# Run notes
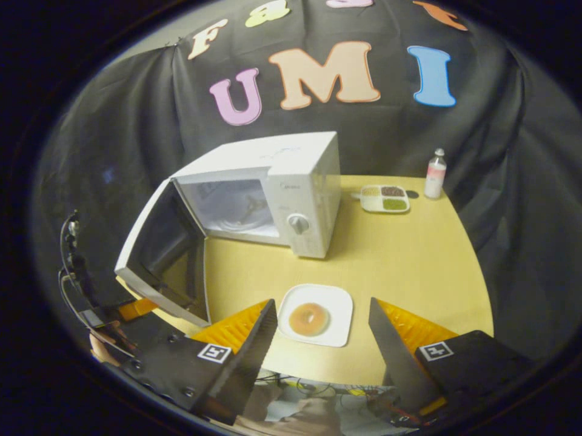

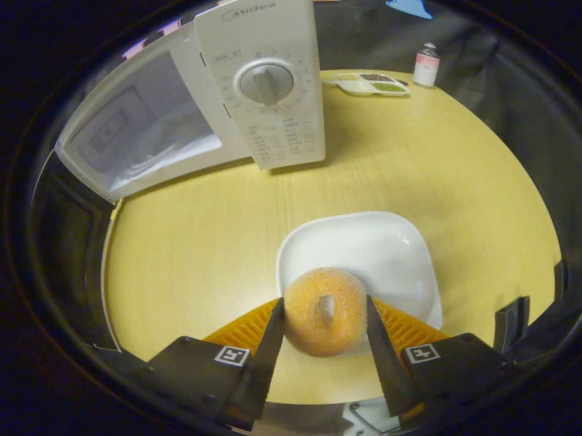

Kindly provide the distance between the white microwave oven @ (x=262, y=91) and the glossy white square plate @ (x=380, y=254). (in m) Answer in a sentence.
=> A string stretched from the white microwave oven @ (x=262, y=91) to the glossy white square plate @ (x=380, y=254) would measure 0.187 m.
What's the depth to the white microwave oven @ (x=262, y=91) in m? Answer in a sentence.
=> In camera coordinates, the white microwave oven @ (x=262, y=91) has a depth of 0.115 m.
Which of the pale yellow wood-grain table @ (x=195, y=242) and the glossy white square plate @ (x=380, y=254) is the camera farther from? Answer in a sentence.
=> Of the pale yellow wood-grain table @ (x=195, y=242) and the glossy white square plate @ (x=380, y=254), the one with the larger depth is the pale yellow wood-grain table.
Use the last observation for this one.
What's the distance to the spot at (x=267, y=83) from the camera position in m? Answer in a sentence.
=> Along the camera's viewing axis, the spot at (x=267, y=83) is 0.110 m out.
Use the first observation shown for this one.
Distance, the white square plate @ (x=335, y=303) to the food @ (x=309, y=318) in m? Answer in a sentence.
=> Measured in 3D, the distance from the white square plate @ (x=335, y=303) to the food @ (x=309, y=318) is 0.062 m.
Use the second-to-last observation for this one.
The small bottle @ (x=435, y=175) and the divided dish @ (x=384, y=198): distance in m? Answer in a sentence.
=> The small bottle @ (x=435, y=175) and the divided dish @ (x=384, y=198) are 0.193 m apart.
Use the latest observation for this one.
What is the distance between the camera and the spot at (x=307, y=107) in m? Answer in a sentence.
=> Along the camera's viewing axis, the spot at (x=307, y=107) is 0.145 m out.
